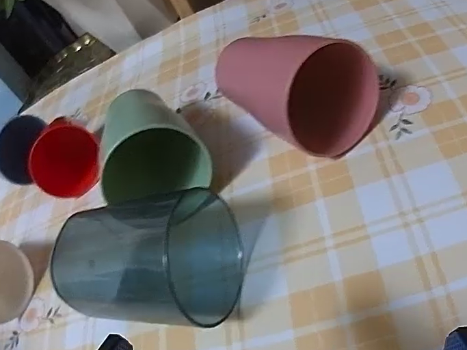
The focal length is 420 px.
Q: depth from camera for the red cup at <65, 150>
A: 32.8 centimeters
Q: will need to grip the dark teal translucent cup at <161, 258>, how wide is it
A: 6.1 centimeters
Q: So how far away from us is the green cup at <153, 152> in this picture?
A: 28.5 centimeters
Q: What is the Euclidean distance between the green cup at <153, 152> and the pink cup at <312, 91>?
A: 11.8 centimeters
Q: How far is the dark teal translucent cup at <161, 258> from where the picture was taken?
A: 17.6 centimeters
